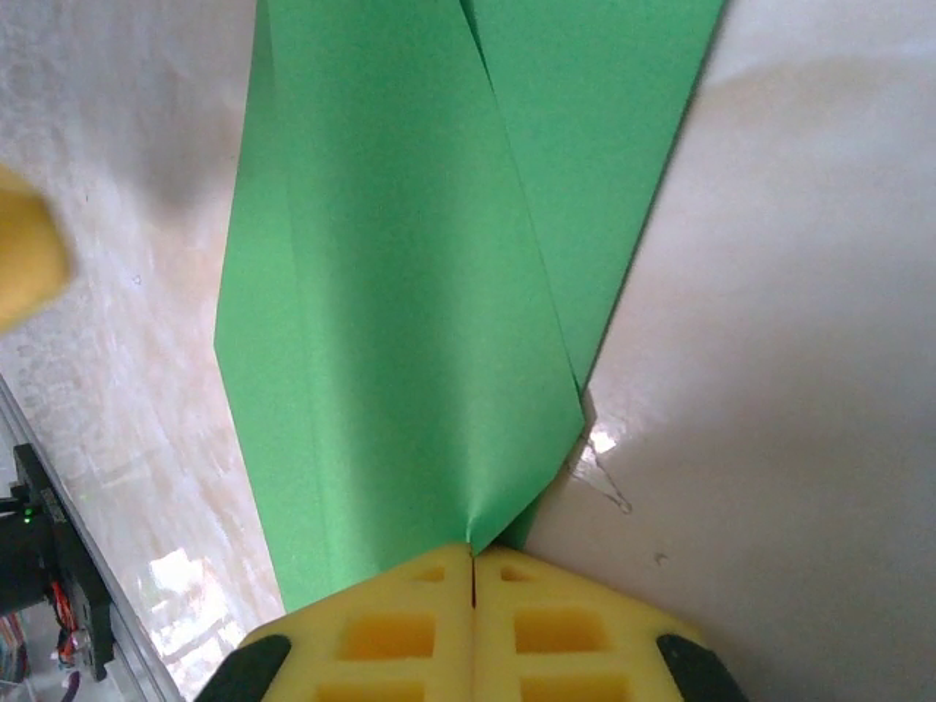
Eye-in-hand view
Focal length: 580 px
Moving straight along its axis, the tool tip reaches the level of the green paper sheet at (395, 344) after 1.4 cm.
Lining my fingers up with the green paper sheet at (395, 344) takes a sideways move of 1.2 cm left.
For the jaws to point directly at the green paper sheet at (395, 344), the camera frame direction is up.
